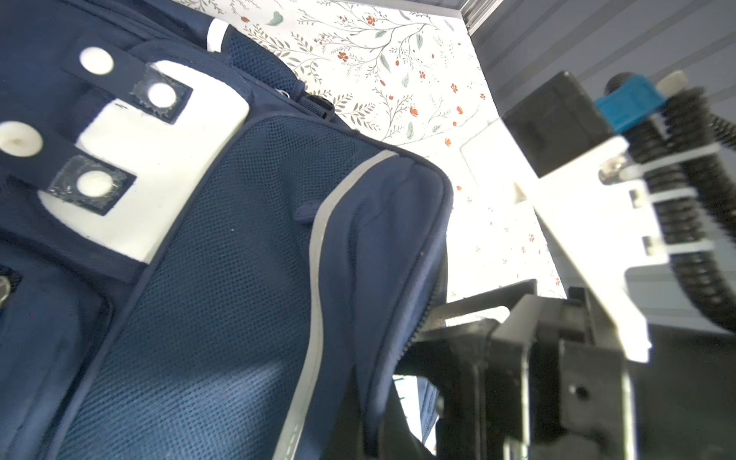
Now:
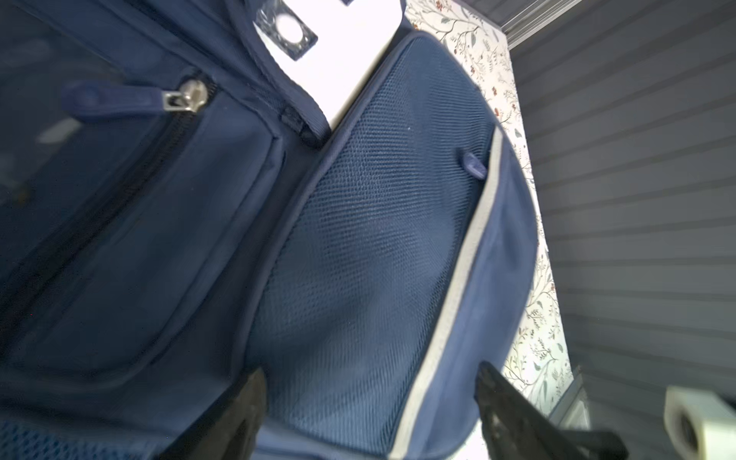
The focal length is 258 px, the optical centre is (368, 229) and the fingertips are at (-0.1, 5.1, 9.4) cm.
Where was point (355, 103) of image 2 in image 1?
[174, 224]
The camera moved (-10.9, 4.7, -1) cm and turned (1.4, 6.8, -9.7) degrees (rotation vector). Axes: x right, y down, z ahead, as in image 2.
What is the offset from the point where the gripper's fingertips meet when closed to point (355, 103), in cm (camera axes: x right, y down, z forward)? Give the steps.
Same point in image 1: (174, 224)
Lens distortion: small
Without the rotation = (174, 224) rotated by (-1.4, -6.8, 9.7) degrees = (125, 191)
Parallax in x = 125 - 355 = -230 px
Pixels from centre = 125 - 368 = -243 px
Depth = (focal length × move right - pixels from centre × move ahead) / parallax = (258 × (-10.9) - (-243) × (-1)) / (-230) = (-2812.2 - 243) / (-230) = -3055.2 / (-230) = 13.3 cm
Right of the camera ≈ -0.7 cm
Down from the camera ≈ -6.1 cm
From the fingertips = (right, down, depth) - fingertips = (-0.7, -6.1, 13.3) - (-0.1, 5.1, 9.4) = (-0.6, -11.2, 3.9) cm
Between the fingers? no
